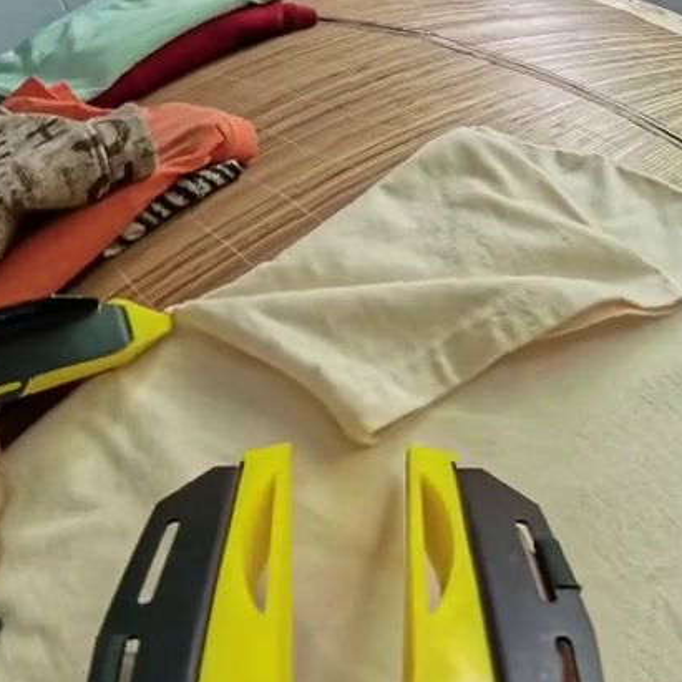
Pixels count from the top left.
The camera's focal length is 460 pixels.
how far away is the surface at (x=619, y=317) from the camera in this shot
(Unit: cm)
22.5 cm

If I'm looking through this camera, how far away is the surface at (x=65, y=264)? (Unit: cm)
27.4 cm

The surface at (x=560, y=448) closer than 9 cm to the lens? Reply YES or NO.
NO

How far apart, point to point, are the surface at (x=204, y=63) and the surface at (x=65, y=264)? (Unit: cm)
41.7 cm

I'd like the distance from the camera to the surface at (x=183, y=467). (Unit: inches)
7.5 in

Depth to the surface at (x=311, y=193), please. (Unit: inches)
12.4 in

